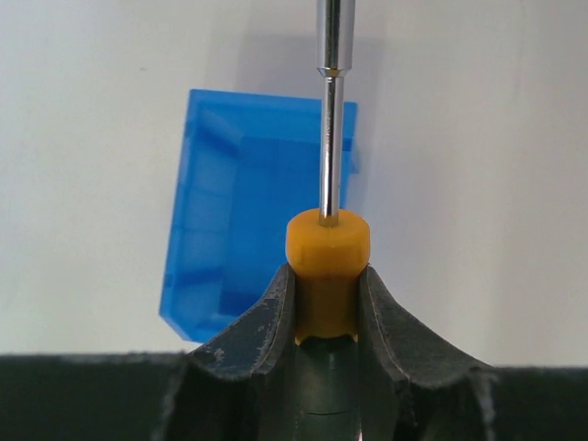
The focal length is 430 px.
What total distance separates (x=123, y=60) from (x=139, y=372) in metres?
0.573

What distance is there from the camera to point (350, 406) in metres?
0.135

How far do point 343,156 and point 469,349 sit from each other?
9.67 inches

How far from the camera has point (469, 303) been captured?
43.1cm

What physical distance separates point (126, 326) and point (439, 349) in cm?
50.1

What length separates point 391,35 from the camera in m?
0.466

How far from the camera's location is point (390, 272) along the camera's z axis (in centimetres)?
45.1

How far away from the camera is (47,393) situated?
3.4 cm

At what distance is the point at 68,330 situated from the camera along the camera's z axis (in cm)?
52.9

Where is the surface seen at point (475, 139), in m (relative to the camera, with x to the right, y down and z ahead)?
(0.194, -0.087, 0.439)

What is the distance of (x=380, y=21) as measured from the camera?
0.469m

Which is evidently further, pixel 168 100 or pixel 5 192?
pixel 5 192

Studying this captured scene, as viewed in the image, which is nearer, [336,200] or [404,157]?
[336,200]

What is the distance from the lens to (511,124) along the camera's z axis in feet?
1.417

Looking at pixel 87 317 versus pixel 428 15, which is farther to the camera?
pixel 87 317

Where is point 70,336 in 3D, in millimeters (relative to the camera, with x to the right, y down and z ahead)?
(-264, 139, 528)

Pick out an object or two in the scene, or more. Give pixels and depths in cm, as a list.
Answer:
- bin [208,236]: 44.4 cm
- white counter [553,186]: 41.9 cm

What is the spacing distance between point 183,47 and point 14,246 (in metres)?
0.319
